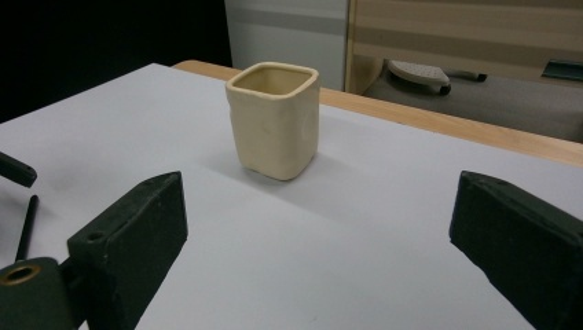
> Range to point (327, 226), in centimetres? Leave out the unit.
29.0
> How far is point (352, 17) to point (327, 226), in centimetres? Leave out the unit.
136.3
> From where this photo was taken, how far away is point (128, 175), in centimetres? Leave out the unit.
36.5
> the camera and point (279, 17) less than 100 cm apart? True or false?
False.
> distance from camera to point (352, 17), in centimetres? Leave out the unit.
139.8
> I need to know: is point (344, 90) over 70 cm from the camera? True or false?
True.
